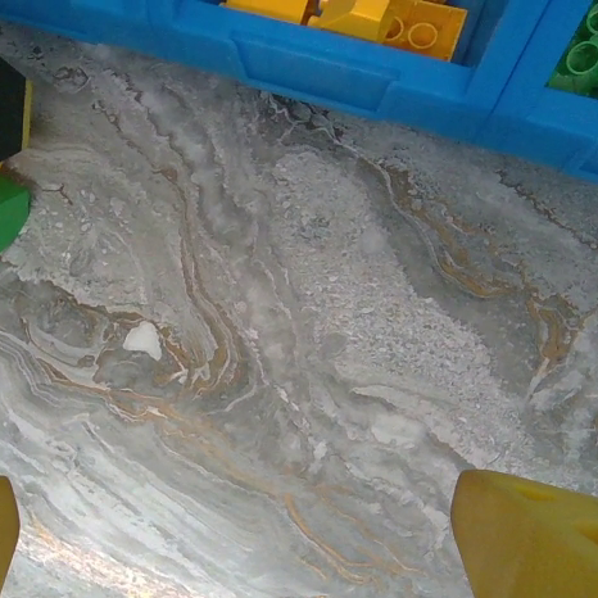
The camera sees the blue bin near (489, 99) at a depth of 19.3 cm.
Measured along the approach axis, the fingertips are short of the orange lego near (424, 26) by 18.0 cm.
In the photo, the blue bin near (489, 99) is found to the right of the gripper.
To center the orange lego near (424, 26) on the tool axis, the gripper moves 8.5 cm right and 9.1 cm up.
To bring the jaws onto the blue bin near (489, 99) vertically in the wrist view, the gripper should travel 6.3 cm up.
